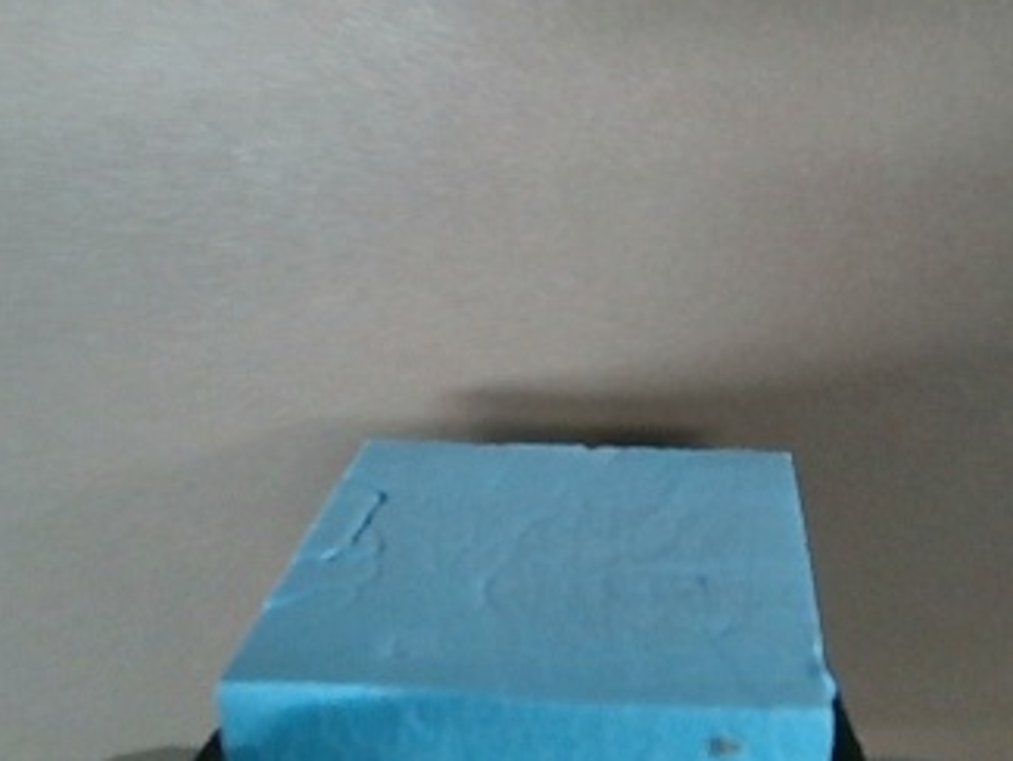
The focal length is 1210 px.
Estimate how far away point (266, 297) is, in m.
0.18
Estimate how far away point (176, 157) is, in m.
0.18
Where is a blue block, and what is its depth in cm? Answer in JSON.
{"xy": [528, 703], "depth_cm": 11.7}
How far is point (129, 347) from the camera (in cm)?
18.6
